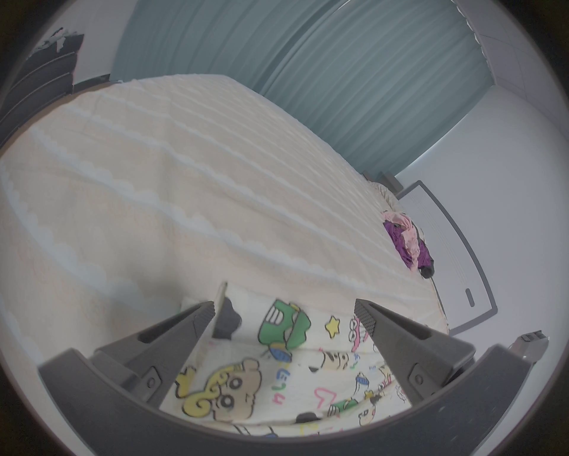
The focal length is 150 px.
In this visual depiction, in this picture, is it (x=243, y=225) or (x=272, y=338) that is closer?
(x=272, y=338)

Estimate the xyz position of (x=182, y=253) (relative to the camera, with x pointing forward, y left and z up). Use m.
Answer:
(0.105, 0.079, -0.020)

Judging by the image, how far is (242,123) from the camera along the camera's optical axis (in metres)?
0.327

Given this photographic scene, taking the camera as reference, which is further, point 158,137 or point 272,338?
point 158,137

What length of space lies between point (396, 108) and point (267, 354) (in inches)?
74.37

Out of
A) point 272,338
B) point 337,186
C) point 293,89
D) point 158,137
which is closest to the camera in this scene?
point 272,338

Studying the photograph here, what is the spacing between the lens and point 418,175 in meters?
1.345

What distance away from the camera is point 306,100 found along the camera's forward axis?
3.489 feet

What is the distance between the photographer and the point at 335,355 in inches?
5.11

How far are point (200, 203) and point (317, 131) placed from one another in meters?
1.497

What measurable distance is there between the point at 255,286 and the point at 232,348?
5.3 centimetres

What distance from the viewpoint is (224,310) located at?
0.101m

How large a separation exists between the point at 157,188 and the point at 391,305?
0.436m

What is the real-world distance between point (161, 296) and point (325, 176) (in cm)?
47.2

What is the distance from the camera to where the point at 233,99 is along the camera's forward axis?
41.9 centimetres

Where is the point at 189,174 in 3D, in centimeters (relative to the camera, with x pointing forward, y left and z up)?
(15.0, 10.5, 6.0)

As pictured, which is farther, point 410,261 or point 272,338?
point 410,261

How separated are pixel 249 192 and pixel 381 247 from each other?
0.436m

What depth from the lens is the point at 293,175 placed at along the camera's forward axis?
1.022 ft

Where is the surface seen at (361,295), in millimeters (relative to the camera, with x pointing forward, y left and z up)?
(220, -126, -109)

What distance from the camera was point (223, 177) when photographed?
0.594 ft

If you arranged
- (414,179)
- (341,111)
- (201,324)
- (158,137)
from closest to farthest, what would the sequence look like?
(201,324) < (158,137) < (341,111) < (414,179)

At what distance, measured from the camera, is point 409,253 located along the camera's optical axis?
59.1 centimetres
